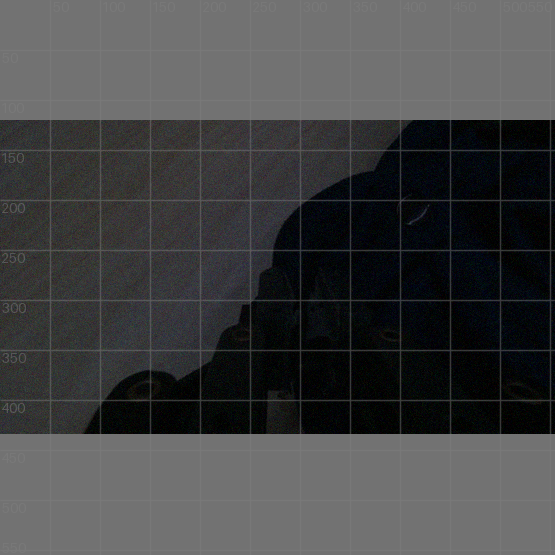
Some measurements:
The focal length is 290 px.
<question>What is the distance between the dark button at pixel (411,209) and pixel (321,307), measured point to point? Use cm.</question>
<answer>4.3cm</answer>
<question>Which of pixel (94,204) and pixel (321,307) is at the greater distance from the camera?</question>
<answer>pixel (94,204)</answer>
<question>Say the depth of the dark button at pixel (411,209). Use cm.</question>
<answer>9.1cm</answer>
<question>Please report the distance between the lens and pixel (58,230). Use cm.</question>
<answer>13.8cm</answer>
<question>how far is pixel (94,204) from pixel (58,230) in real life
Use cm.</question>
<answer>2.1cm</answer>
